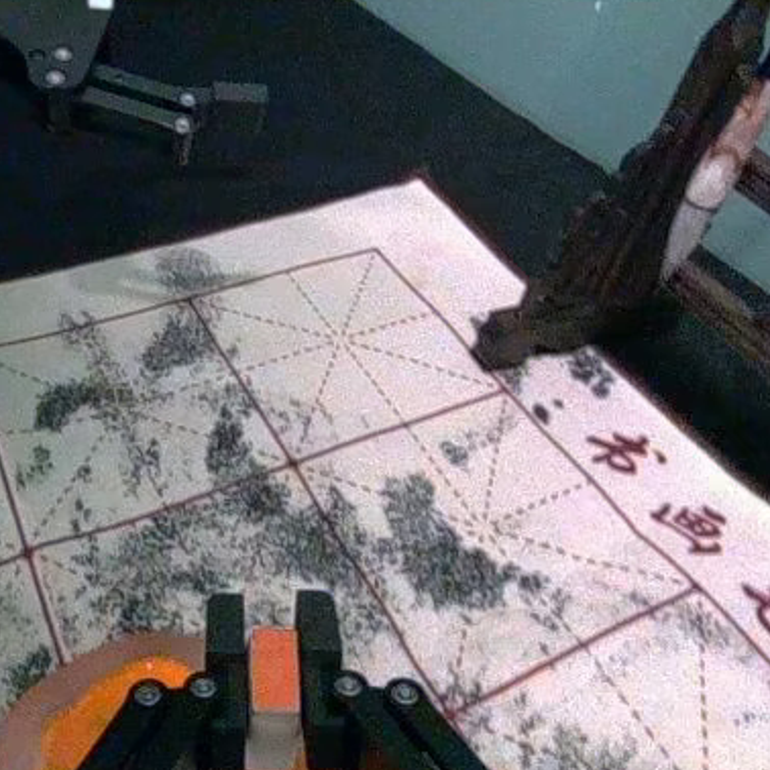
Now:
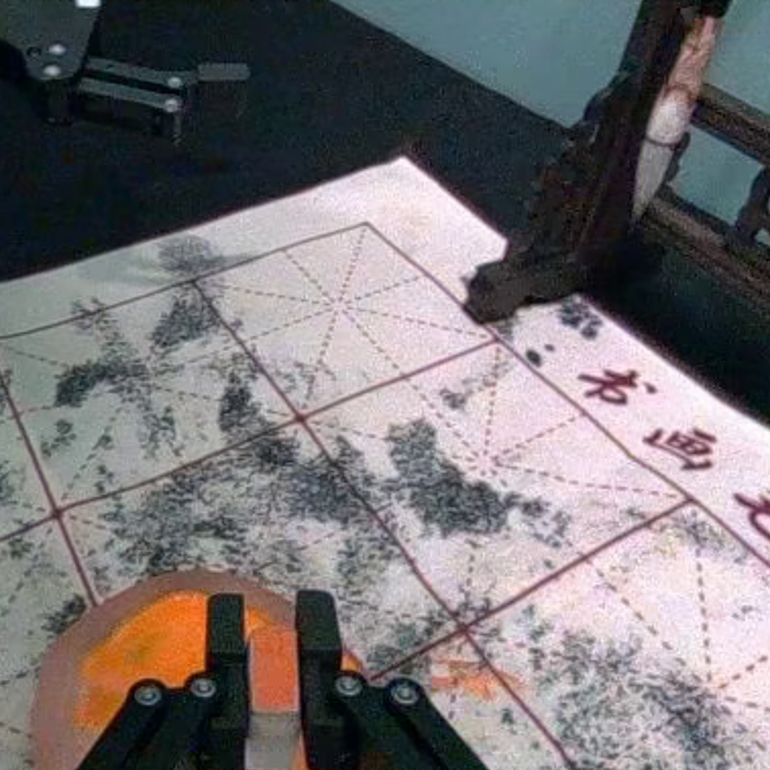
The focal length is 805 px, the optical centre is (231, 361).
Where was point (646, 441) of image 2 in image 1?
[654, 516]
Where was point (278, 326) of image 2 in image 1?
[275, 357]
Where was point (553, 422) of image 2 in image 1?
[557, 488]
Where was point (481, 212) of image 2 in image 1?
[496, 247]
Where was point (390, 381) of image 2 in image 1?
[389, 429]
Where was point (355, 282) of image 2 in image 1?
[360, 314]
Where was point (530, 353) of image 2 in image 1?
[538, 408]
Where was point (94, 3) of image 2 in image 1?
[107, 4]
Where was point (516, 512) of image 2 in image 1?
[513, 586]
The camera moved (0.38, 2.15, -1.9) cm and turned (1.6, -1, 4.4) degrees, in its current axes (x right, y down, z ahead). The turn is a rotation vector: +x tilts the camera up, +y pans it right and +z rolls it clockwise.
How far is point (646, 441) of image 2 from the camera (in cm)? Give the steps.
Same point in image 1: (654, 516)
Lens distortion: small
Without the rotation = (654, 516) rotated by (-1.6, 1, -4.4) degrees = (686, 507)
Disparity in y = 507 − 441 = 66 px
Pixels from centre = 507 − 361 = 146 px
Depth = (focal length × move down − pixels from centre × move ahead) / disparity = (805 × 2.15 − 146 × (-1.9)) / 66 = (1730.75 − (-277.4)) / 66 = 2008.15 / 66 = 30.4 cm
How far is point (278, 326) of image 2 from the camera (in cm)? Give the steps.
Same point in image 1: (275, 357)
Lens distortion: small
Without the rotation = (275, 357) rotated by (-1.6, 1, -4.4) degrees = (290, 376)
Disparity in y = 376 − 326 = 50 px
Pixels from centre = 376 − 361 = 15 px
Depth = (focal length × move down − pixels from centre × move ahead) / disparity = (805 × 2.15 − 15 × (-1.9)) / 50 = (1730.75 − (-28.5)) / 50 = 1759.25 / 50 = 35.2 cm
